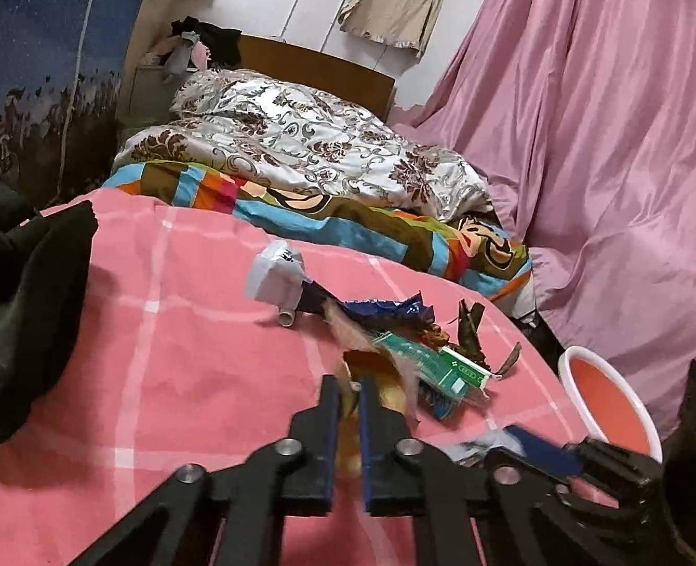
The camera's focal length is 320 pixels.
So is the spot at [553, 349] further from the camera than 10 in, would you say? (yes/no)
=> Yes.
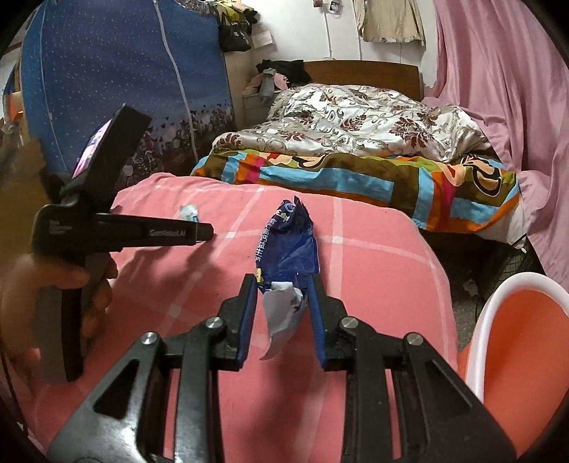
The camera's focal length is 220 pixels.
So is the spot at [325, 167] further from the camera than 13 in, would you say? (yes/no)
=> Yes.
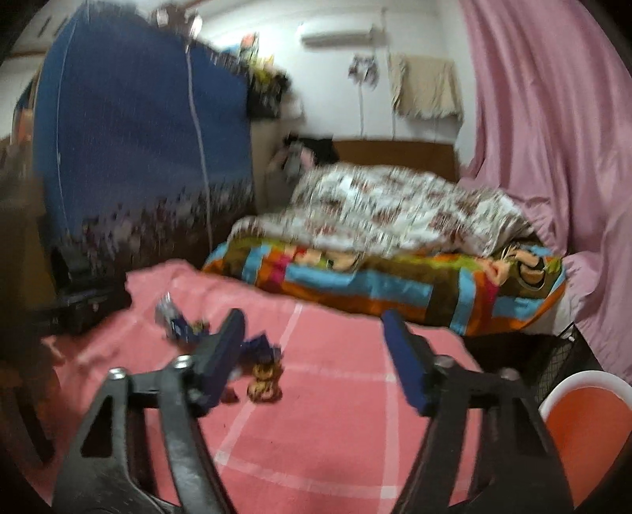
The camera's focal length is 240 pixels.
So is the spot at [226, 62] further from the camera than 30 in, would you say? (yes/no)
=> Yes.
